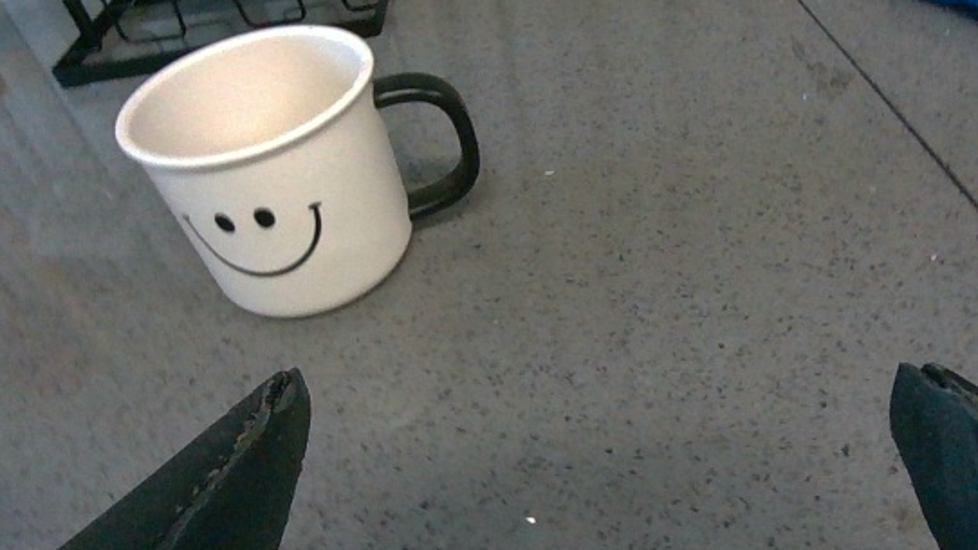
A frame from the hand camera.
the cup at pixel x=311, y=159 depth estimate: 24.4 centimeters
object width the cup at pixel x=311, y=159: 10.3 centimeters
